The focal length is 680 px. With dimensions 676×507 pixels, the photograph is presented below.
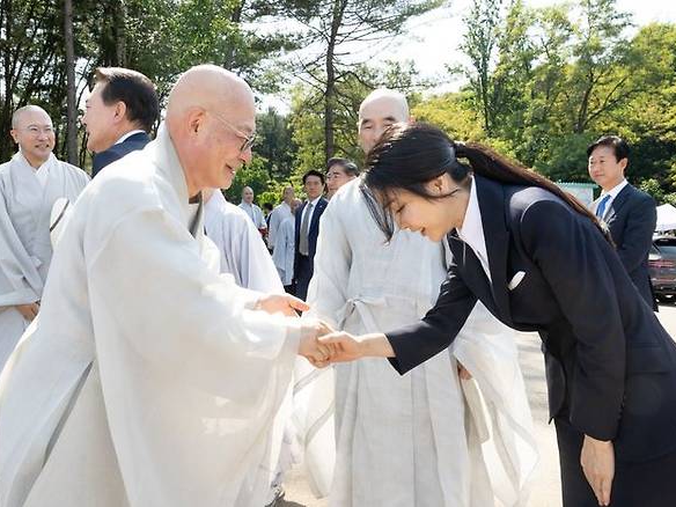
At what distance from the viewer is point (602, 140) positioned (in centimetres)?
513

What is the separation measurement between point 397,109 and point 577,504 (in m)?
2.01

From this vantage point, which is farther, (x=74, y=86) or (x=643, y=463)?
(x=74, y=86)

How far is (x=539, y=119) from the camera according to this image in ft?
115

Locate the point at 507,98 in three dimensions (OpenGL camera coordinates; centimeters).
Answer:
(962, 877, -3856)

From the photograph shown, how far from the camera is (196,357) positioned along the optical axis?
167 centimetres

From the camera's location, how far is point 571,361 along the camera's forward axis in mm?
1912

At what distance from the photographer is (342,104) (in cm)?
2248

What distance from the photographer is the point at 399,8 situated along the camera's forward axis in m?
21.6

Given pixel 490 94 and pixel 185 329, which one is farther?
pixel 490 94

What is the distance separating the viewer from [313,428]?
337 cm

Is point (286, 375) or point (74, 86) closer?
point (286, 375)

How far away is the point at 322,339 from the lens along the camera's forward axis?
2.01 m

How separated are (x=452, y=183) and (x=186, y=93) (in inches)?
32.5

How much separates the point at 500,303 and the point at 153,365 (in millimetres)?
959

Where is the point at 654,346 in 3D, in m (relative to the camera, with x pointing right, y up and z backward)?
(0.86, -0.25, -1.84)

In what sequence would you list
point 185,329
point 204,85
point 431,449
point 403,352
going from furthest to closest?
point 431,449 → point 403,352 → point 204,85 → point 185,329

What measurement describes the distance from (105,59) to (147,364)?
1895 centimetres

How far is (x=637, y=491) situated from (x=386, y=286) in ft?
4.73

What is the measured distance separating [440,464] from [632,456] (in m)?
1.22

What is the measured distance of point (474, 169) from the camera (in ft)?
6.72

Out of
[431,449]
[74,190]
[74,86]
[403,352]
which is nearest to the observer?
[403,352]

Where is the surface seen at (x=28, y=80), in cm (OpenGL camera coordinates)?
(-886, 495, -1945)
